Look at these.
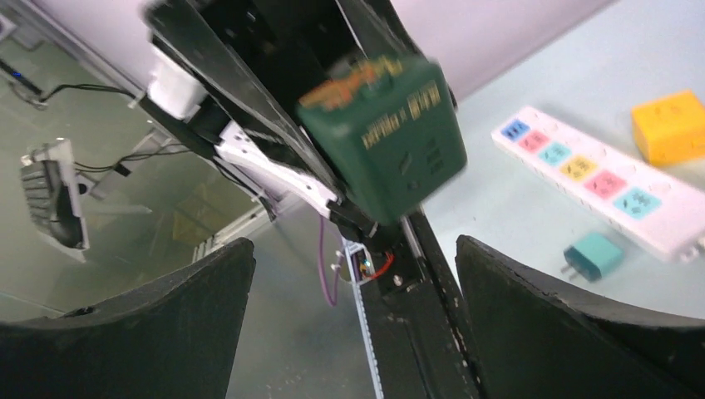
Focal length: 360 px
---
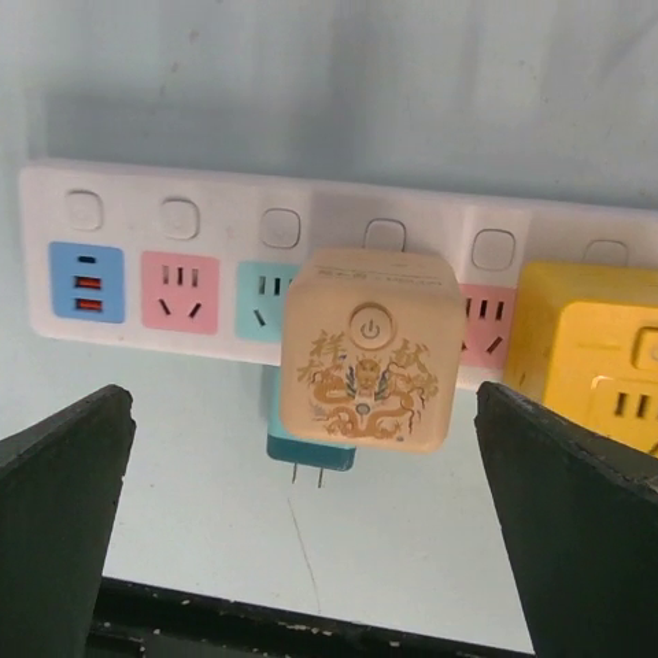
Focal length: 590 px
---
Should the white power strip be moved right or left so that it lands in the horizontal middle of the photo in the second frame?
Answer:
right
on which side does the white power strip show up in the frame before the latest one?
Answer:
right
